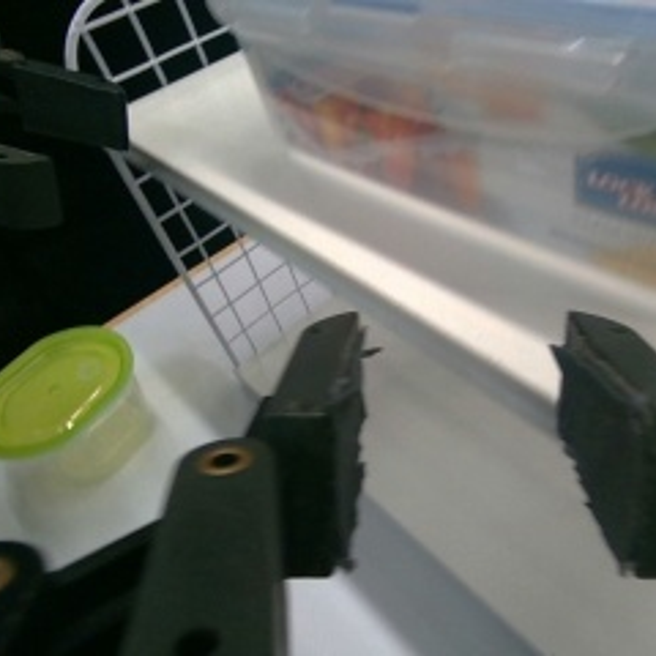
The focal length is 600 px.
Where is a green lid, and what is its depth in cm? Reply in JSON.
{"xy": [64, 381], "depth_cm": 38.1}
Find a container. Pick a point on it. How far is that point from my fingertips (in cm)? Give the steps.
Where the fingertips would meet: at (458, 362), depth ≈ 11.2 cm
Container: at (61, 416), depth ≈ 36.2 cm
Forward = object depth − fingertip depth = 36.2 − 11.2 = 25.0 cm
Right of the fingertips ≈ -22.3 cm
Down from the fingertips ≈ 4.8 cm
Distance = √(forward² + right² + down²) = √(25.0² + (-22.3)² + 4.8²) = 33.8 cm
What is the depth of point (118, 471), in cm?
39.8
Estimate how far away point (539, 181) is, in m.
0.128
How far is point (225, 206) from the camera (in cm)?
21.4
